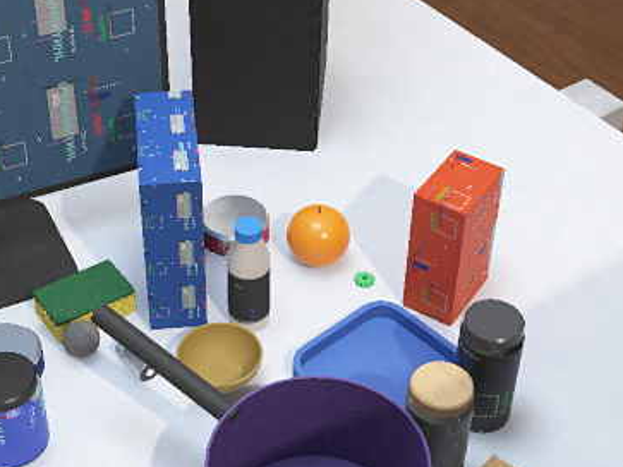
The spot at pixel column 223, row 139 is how far from the camera? (Unit: m) Round it. Just the number.
1.6

Could you work out the distance between the spot at pixel column 302, row 325 and the box at column 452, row 236? (Unit: m) Round it. Just the number.
0.2

What's the depth of the ball at column 81, row 339 in this frame? (Unit: m) Round it. Just the number.
1.3

Between the box at column 452, row 236 and the spot at pixel column 241, row 193, which is further from where the shot was taken?
spot at pixel column 241, row 193

Guess how far the spot at pixel column 105, row 162 is from the lens. (Unit: m) Round it. Just the number.
1.4

